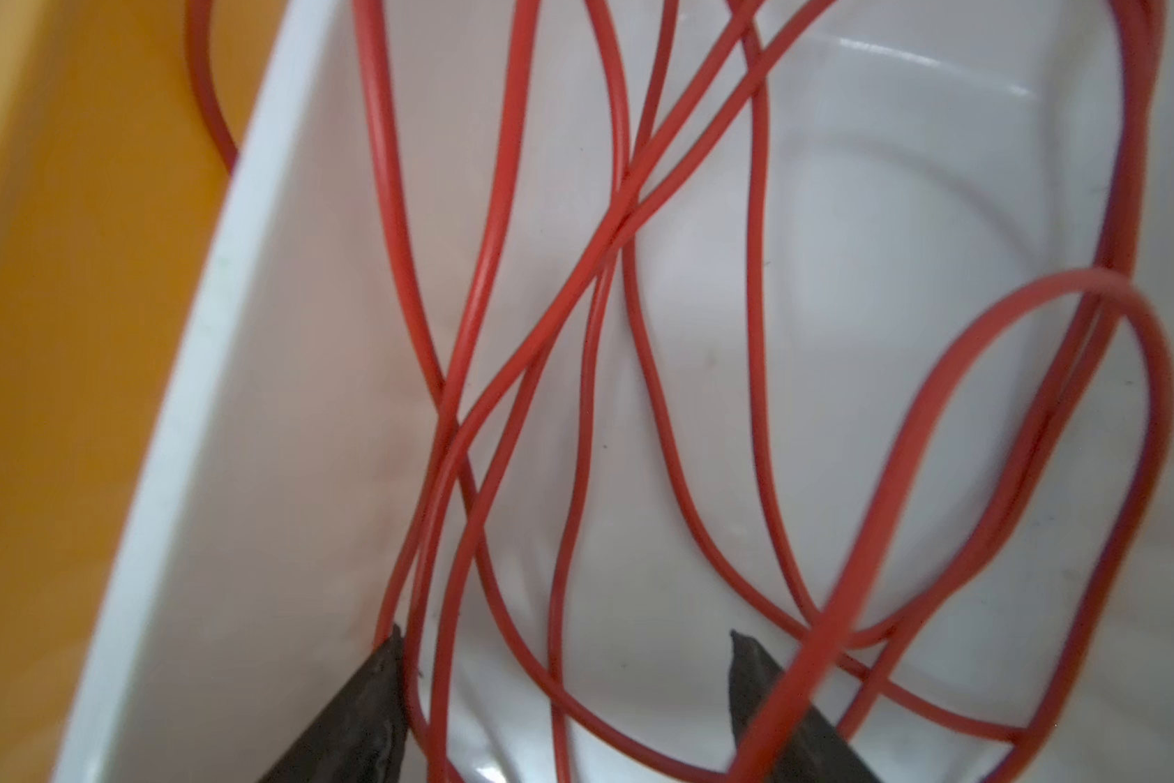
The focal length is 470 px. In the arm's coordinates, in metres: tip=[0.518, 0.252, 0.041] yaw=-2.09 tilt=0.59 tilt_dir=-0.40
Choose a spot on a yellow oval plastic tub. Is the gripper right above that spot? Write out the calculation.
Yellow oval plastic tub: pixel (72, 170)
Going straight down, the gripper lands at: (565, 636)
Offset right in the image ≈ -0.065 m
Offset up in the image ≈ 0.076 m
Image right, in the arm's axes = (cos(yaw), sin(yaw)) = (cos(-2.09), sin(-2.09)) = (-0.496, -0.868)
Image up, in the arm's axes = (-sin(yaw), cos(yaw)) = (0.868, -0.496)
Move = offset right × image right + offset up × image up = -0.065 × (-0.496, -0.868) + 0.076 × (0.868, -0.496) = (0.098, 0.019) m
New position = tip + move = (0.518, 0.252) + (0.098, 0.019) = (0.616, 0.271) m
Distance to move = √(0.098² + 0.019²) = 0.100 m
Lined up (within 0.02 m)? 0.100 ≥ 0.02, so no
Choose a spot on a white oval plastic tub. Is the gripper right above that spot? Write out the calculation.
White oval plastic tub: pixel (946, 109)
Going straight down, the gripper lands at: (565, 636)
Offset right in the image ≈ 0.089 m
Offset up in the image ≈ 0.114 m
Image right, in the arm's axes = (cos(yaw), sin(yaw)) = (cos(-2.09), sin(-2.09)) = (-0.496, -0.868)
Image up, in the arm's axes = (-sin(yaw), cos(yaw)) = (0.868, -0.496)
Move = offset right × image right + offset up × image up = 0.089 × (-0.496, -0.868) + 0.114 × (0.868, -0.496) = (0.055, -0.134) m
New position = tip + move = (0.518, 0.252) + (0.055, -0.134) = (0.573, 0.118) m
Distance to move = √(0.055² + (-0.134)²) = 0.145 m
Lined up (within 0.02 m)? 0.145 ≥ 0.02, so no
